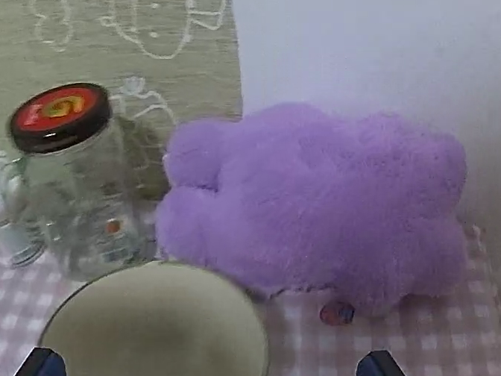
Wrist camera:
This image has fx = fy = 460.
the purple plush toy span across (metres)	0.120
the cream plate depth estimate (metres)	0.271
